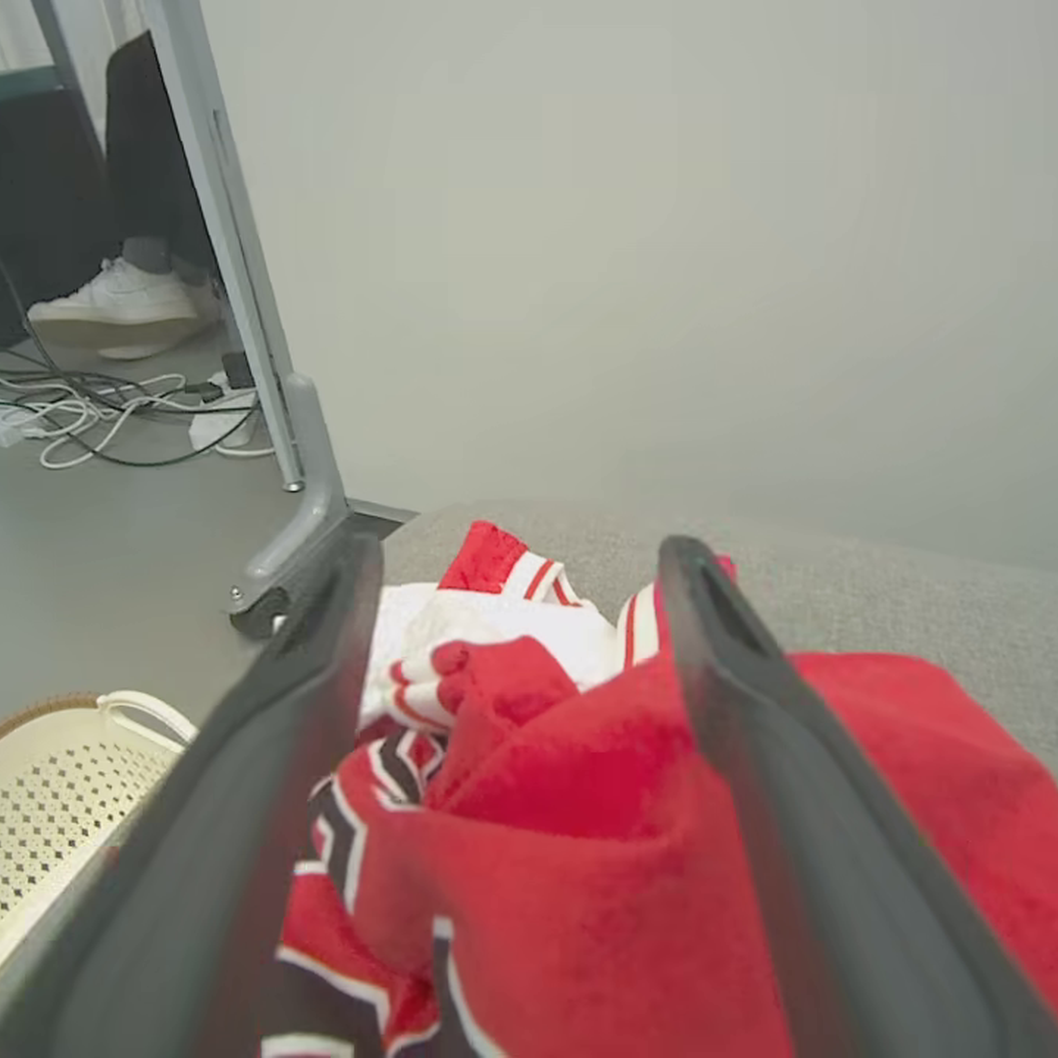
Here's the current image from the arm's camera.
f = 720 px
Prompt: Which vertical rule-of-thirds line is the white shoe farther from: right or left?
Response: Right.

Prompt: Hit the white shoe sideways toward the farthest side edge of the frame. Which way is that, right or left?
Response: Right.

